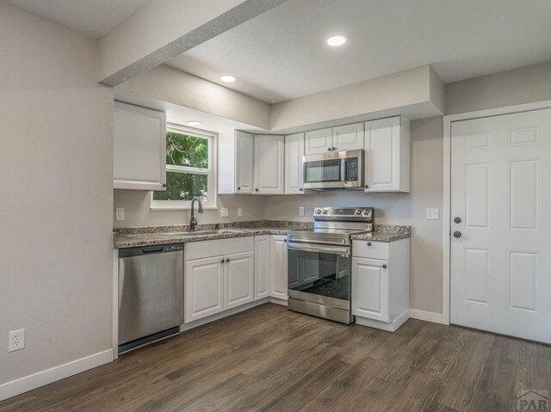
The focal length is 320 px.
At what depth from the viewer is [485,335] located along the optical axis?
118 inches

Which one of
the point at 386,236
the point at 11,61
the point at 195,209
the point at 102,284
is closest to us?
the point at 11,61

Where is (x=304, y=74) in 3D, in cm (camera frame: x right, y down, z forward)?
(27, -123, 302)

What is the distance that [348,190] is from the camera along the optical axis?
375 centimetres

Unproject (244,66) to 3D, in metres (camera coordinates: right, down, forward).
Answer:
(-0.28, -1.22, 2.84)

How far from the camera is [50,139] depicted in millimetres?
2148

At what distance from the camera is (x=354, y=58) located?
8.84ft

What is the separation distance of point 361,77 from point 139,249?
99.2 inches

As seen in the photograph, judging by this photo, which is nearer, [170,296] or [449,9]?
[449,9]

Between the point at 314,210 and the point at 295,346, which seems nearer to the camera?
the point at 295,346

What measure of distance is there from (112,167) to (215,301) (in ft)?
5.17

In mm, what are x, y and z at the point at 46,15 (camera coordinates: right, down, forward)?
(-1466, -1215, 2072)

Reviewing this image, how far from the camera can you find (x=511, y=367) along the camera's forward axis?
237 centimetres

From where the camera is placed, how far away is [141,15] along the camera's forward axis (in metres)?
2.01

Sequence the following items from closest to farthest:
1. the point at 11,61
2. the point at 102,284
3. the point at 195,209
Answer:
the point at 11,61, the point at 102,284, the point at 195,209

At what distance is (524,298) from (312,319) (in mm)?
1919

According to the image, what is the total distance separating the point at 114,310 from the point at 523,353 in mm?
3240

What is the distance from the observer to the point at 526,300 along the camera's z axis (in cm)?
288

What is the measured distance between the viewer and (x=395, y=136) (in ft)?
10.6

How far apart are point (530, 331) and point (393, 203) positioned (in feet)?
5.37

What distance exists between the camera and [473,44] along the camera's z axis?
8.08 ft

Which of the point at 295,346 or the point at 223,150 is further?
the point at 223,150

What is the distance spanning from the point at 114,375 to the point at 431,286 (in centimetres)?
295
